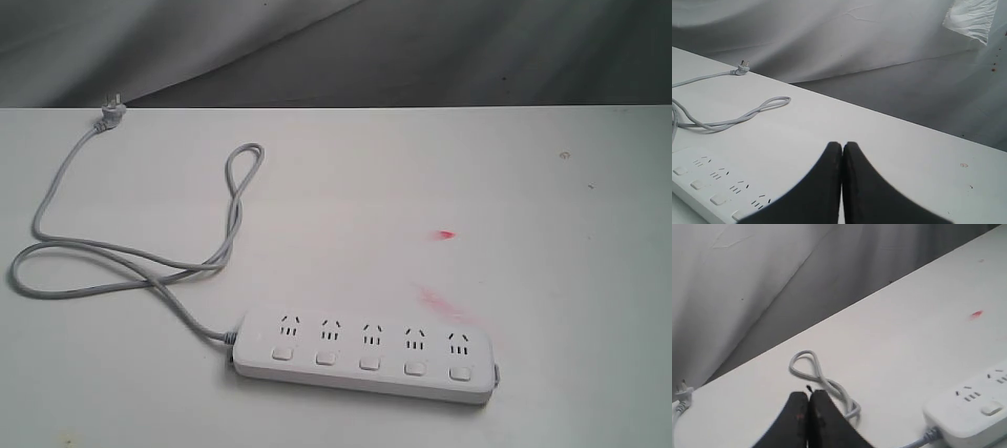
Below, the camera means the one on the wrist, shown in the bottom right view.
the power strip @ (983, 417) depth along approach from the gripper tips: 16 cm
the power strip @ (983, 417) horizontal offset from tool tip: Right 17 cm
